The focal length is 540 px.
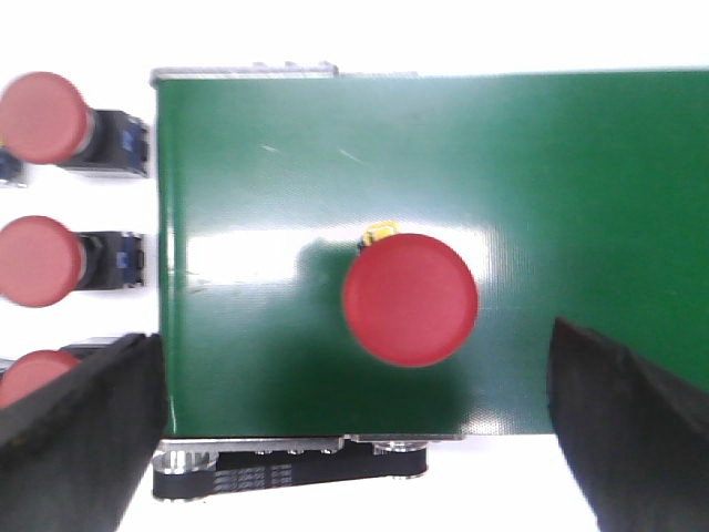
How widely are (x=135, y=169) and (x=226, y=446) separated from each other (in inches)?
5.64

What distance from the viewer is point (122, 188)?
0.956 ft

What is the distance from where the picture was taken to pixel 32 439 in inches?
2.52

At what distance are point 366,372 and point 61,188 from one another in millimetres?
192

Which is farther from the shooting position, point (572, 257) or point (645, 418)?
point (572, 257)

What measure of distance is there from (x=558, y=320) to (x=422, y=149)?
0.134m

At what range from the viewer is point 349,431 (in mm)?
223

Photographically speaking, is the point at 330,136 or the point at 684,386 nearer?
the point at 684,386

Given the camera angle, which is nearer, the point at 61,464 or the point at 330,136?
the point at 61,464

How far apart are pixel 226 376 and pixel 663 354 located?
0.178 metres

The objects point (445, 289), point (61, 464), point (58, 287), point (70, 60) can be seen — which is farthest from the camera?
point (70, 60)

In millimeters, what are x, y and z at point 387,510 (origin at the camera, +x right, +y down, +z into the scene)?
(17, 145, 294)

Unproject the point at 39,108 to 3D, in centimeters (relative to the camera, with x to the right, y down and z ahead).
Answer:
(-12.8, -5.4, 22.1)

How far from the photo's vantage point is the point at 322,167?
0.743 feet

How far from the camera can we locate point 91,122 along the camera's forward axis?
0.765 ft

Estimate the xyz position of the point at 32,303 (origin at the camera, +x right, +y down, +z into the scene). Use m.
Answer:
(-0.130, 0.025, 0.220)

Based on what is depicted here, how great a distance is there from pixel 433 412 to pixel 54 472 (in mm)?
175

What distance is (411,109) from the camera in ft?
0.743

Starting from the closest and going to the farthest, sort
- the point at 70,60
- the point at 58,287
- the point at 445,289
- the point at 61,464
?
the point at 61,464
the point at 445,289
the point at 58,287
the point at 70,60

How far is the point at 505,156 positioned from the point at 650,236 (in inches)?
2.65

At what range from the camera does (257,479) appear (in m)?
0.233

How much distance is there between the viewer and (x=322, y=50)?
292 mm

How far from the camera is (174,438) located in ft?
0.732
